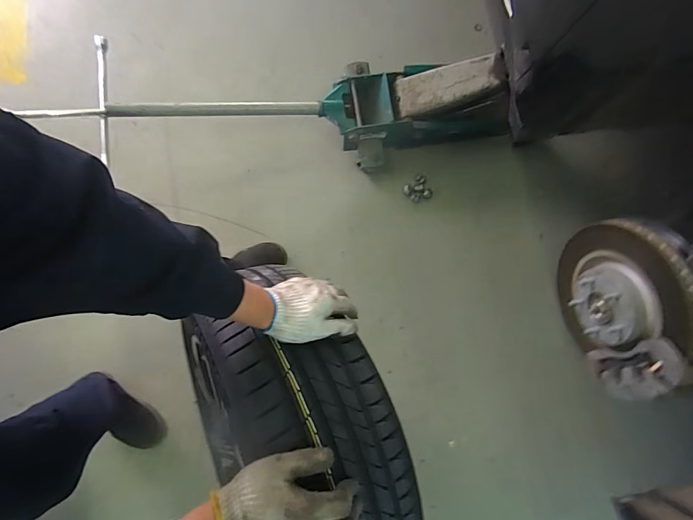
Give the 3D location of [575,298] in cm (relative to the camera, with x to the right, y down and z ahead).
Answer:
(51.0, 8.7, 87.0)

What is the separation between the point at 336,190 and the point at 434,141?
360 millimetres

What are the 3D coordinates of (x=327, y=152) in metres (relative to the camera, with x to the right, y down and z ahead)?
(-0.064, -0.350, 1.269)

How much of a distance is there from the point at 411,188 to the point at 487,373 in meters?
0.613

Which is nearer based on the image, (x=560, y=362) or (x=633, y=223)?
(x=633, y=223)

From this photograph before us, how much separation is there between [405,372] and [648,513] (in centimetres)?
59.4

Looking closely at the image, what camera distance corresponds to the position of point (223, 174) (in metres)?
1.263

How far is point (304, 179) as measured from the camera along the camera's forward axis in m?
1.263

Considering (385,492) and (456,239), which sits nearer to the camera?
(385,492)

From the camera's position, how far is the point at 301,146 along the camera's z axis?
1.274 meters

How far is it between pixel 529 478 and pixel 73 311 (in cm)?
119.2

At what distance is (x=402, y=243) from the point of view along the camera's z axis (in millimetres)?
1226

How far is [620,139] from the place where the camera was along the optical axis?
1.348m

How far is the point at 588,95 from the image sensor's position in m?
0.846

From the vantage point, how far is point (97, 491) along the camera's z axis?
1.004 meters

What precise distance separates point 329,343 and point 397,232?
0.727m

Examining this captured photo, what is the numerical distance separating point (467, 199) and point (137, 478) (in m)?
1.268

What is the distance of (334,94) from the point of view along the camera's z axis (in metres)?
1.146

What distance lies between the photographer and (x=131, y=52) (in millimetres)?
1272

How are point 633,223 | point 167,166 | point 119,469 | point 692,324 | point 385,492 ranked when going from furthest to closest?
point 167,166, point 119,469, point 633,223, point 692,324, point 385,492

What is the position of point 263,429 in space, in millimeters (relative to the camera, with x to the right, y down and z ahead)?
(-104, 213, 482)

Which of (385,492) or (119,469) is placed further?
(119,469)

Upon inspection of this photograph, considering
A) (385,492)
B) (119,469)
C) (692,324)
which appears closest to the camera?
(385,492)
